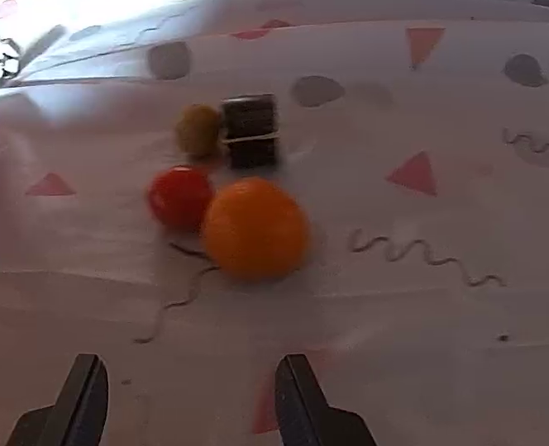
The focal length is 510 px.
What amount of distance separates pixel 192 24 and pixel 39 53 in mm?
140

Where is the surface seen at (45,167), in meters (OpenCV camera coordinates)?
(-0.127, -0.032, 0.262)

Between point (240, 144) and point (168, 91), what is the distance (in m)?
0.097

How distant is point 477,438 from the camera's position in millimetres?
148

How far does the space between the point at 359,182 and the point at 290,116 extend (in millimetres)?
65

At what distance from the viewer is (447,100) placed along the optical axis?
0.280 m

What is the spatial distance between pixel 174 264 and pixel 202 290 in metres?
0.019

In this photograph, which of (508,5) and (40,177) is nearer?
(40,177)

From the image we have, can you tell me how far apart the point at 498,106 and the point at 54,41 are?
0.358 meters

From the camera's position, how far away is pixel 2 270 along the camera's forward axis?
0.683ft

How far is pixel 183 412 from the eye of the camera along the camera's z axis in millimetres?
161

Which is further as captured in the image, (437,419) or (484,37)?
(484,37)

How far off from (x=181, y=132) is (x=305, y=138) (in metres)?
0.065

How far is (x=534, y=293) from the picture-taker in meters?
0.186

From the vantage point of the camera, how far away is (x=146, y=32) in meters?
0.373

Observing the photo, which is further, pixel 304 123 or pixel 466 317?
pixel 304 123

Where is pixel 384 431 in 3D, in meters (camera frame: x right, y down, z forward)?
(0.037, 0.067, 0.153)

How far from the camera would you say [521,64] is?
29.3 cm

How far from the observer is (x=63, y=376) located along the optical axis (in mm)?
170

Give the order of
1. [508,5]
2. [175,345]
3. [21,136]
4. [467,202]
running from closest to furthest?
[175,345] < [467,202] < [21,136] < [508,5]

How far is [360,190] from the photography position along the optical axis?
0.770 ft

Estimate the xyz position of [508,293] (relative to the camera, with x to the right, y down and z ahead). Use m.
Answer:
(0.094, 0.027, 0.187)

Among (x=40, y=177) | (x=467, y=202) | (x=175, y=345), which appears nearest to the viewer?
(x=175, y=345)
